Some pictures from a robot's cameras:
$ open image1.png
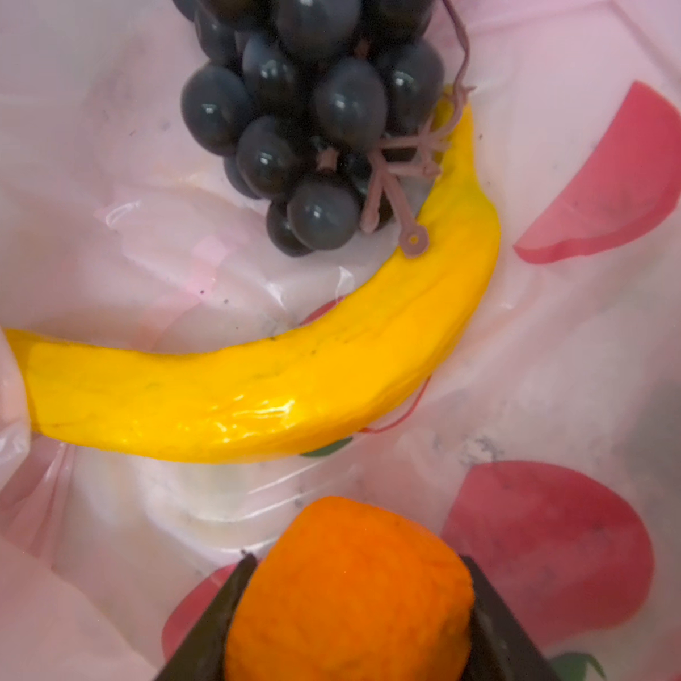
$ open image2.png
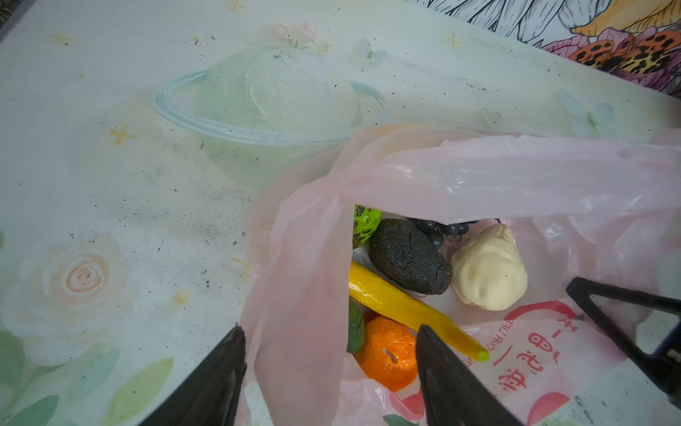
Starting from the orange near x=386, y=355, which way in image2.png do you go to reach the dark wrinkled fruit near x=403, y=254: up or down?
up
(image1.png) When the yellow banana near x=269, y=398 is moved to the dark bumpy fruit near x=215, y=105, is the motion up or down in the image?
up
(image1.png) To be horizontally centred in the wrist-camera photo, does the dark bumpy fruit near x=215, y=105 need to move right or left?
right
